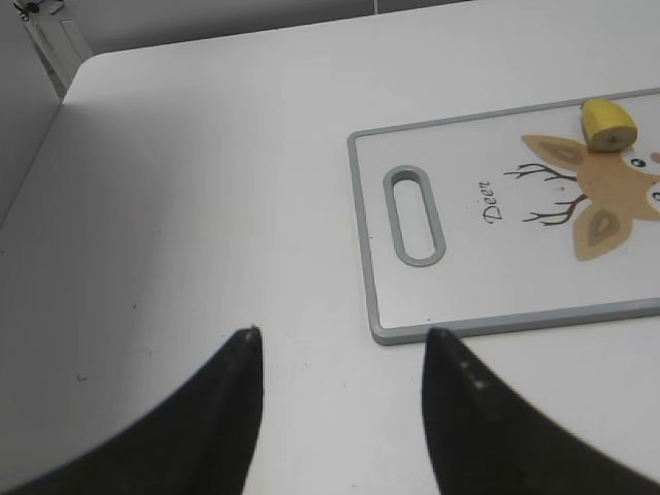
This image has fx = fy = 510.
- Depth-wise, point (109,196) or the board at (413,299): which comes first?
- the board at (413,299)
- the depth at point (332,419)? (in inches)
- 12.9 in
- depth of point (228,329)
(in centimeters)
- 37.9 cm
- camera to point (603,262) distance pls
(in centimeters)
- 37.3 cm
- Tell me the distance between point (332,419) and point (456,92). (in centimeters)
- 35.1 cm
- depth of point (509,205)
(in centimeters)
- 41.5 cm
